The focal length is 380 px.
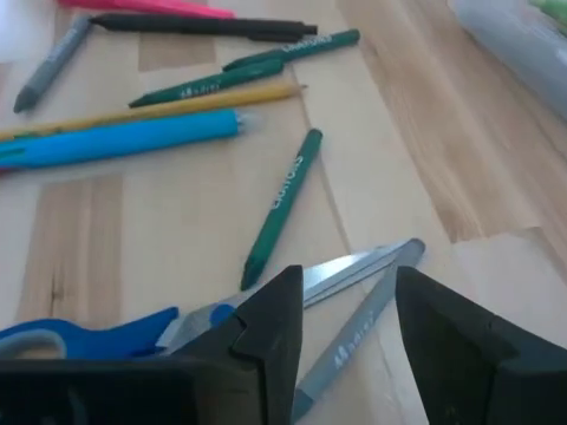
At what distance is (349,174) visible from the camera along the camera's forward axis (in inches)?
7.27

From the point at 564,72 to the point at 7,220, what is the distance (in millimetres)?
270

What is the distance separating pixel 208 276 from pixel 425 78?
6.59 inches

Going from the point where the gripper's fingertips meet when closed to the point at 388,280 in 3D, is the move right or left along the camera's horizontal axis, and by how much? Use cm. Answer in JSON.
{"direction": "right", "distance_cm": 2.3}

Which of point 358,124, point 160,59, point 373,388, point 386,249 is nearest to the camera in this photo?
point 373,388

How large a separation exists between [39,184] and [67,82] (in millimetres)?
75

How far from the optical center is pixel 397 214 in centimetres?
17.1

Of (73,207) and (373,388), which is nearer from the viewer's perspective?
(373,388)

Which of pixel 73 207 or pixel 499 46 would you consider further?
pixel 499 46

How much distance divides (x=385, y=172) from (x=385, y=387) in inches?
3.82

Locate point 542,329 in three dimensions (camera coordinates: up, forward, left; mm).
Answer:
(-45, 139, -100)

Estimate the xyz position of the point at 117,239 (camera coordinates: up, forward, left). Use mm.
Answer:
(-11, 171, 71)

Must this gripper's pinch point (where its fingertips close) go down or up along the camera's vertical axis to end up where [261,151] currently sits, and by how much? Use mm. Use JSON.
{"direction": "up", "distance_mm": 50}

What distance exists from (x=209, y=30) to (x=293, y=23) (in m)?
0.054

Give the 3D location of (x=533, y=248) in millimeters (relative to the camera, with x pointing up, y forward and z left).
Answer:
(-16, 158, -109)

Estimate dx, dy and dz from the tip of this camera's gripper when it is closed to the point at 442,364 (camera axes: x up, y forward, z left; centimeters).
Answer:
(-1.1, -3.4, -1.2)

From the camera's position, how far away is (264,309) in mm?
77

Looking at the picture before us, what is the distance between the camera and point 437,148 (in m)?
0.192

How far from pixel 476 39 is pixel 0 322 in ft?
0.953

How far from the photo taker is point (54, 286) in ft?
0.527

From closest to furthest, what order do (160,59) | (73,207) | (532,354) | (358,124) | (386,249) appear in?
(532,354) → (386,249) → (73,207) → (358,124) → (160,59)

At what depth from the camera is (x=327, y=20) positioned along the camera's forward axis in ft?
0.841

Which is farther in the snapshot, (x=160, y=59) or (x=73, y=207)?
(x=160, y=59)

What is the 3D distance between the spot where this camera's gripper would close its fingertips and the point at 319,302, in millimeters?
46

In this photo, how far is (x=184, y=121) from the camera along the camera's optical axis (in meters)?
0.193

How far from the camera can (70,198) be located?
18.5 centimetres

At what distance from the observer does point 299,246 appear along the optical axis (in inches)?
6.49
